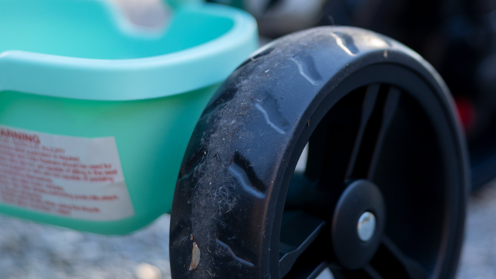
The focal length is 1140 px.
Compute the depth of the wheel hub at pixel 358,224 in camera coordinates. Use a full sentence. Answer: From where the picture was taken, the wheel hub at pixel 358,224 is about 0.561 m away.
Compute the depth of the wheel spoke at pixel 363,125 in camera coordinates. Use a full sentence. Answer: From where the picture was taken, the wheel spoke at pixel 363,125 is about 0.567 m away.
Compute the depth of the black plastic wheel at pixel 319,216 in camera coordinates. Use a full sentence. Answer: From where the picture was taken, the black plastic wheel at pixel 319,216 is about 0.557 m away.
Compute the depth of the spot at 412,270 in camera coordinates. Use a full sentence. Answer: From where the picture was taken, the spot at 412,270 is about 0.599 m away.
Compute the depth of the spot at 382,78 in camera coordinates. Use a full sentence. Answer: From where the picture was taken, the spot at 382,78 is about 0.559 m away.
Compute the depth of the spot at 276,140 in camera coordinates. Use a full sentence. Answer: From where the picture was taken, the spot at 276,140 is about 0.505 m away.
